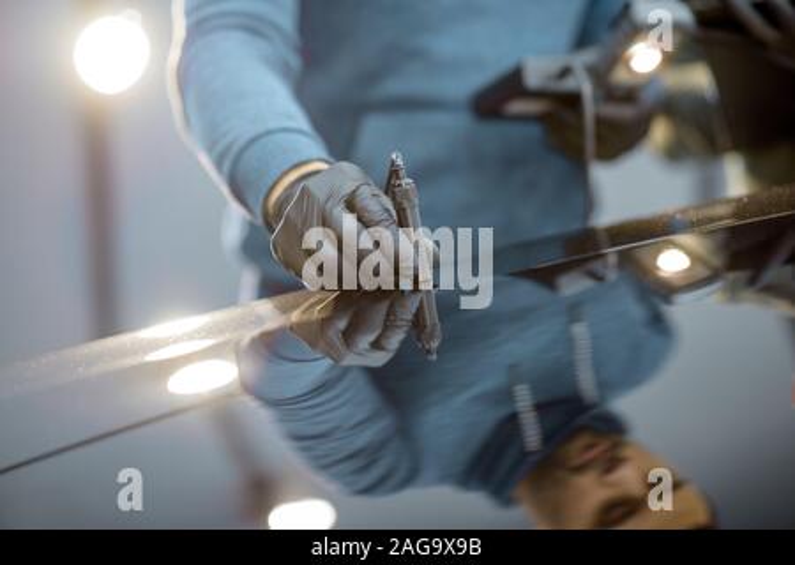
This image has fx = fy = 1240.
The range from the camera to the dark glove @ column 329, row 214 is 0.99 m.
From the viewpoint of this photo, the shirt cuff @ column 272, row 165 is 1.15 m away.
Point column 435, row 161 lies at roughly 1.45 m from the camera.
